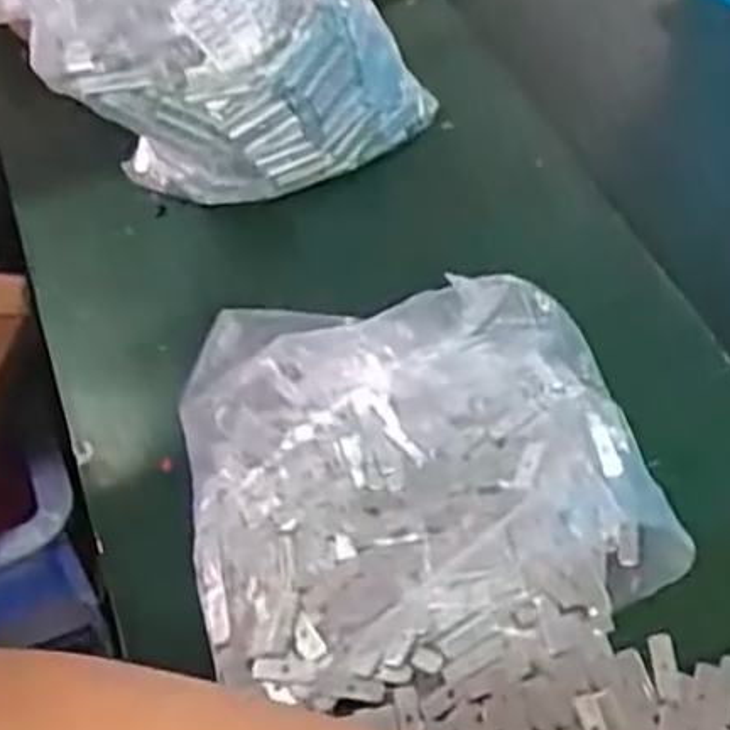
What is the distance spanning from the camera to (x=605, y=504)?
1.342ft

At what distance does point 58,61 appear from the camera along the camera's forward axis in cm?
40.9

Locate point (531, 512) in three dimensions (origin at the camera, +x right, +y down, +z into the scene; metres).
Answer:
(0.065, 0.058, 0.407)

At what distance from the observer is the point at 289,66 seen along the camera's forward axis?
1.477 feet

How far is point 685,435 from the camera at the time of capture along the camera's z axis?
1.480ft

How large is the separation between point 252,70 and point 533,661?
26.3cm

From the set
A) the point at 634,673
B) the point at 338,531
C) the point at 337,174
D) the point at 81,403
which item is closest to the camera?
the point at 634,673

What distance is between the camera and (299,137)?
18.95 inches

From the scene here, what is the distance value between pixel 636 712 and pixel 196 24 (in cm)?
30.5

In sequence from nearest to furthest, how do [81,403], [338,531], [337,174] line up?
[338,531] → [81,403] → [337,174]

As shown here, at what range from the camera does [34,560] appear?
1.893ft

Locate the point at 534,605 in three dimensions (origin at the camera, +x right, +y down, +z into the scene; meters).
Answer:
(0.064, 0.090, 0.389)

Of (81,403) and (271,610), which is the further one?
(81,403)

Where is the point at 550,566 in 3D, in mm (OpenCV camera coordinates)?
(71, 77, 396)

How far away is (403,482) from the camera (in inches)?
16.82

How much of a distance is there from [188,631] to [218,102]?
0.221 metres

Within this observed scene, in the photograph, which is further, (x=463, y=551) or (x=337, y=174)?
(x=337, y=174)

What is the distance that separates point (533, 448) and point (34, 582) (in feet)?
1.003

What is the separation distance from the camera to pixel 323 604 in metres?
0.399

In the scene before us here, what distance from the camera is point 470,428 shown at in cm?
43.8

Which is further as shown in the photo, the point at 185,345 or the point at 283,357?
the point at 185,345

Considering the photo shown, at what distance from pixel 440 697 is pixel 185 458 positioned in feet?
0.496

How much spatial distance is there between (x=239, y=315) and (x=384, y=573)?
5.33 inches
